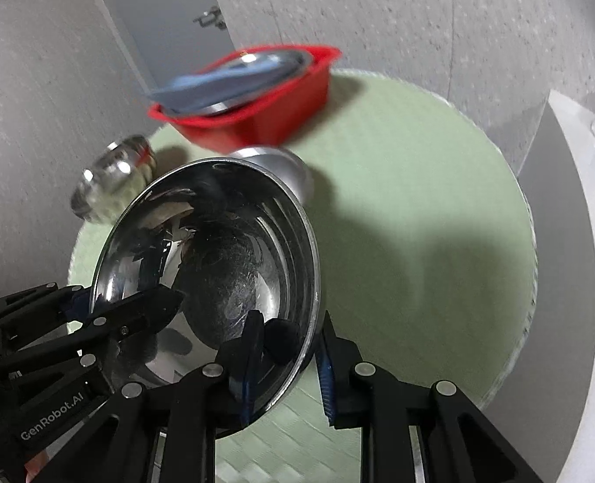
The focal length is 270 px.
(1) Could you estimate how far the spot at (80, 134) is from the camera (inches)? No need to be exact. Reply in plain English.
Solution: From the lens, the spot at (80, 134) is about 46 inches away.
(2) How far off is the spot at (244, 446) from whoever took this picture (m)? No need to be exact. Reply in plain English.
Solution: The distance from the camera to the spot at (244, 446) is 0.14 metres.
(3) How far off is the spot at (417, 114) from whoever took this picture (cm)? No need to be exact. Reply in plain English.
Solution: The spot at (417, 114) has a depth from the camera of 29 centimetres.
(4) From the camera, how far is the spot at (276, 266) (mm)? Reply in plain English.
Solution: Seen from the camera, the spot at (276, 266) lies at a depth of 145 millimetres.
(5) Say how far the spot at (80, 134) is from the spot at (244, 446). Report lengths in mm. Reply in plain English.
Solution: In the real scene, the spot at (80, 134) and the spot at (244, 446) are separated by 1847 millimetres, point to point.
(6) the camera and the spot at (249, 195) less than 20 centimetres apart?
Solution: Yes.
